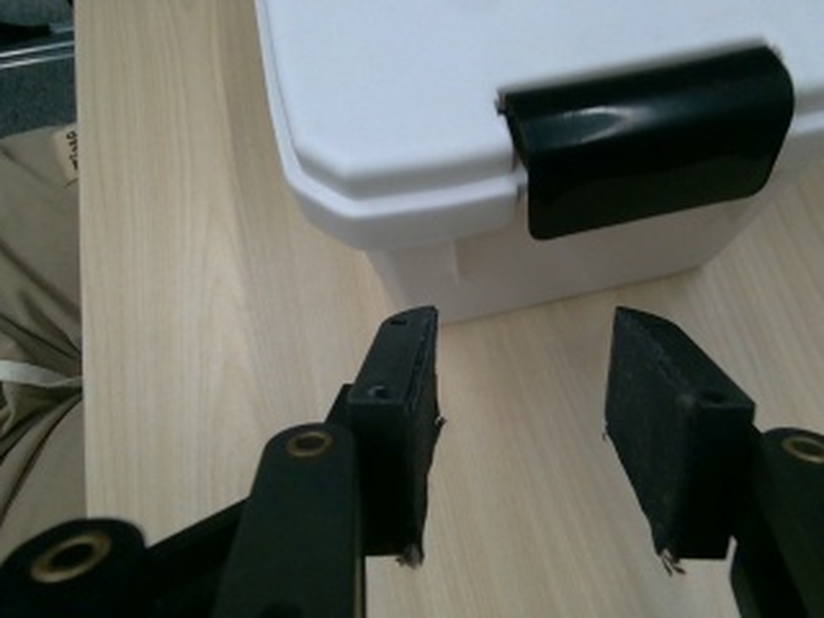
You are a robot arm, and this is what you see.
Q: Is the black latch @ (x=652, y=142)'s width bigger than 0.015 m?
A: Yes
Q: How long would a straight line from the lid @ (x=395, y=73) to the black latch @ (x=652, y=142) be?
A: 0.065 m
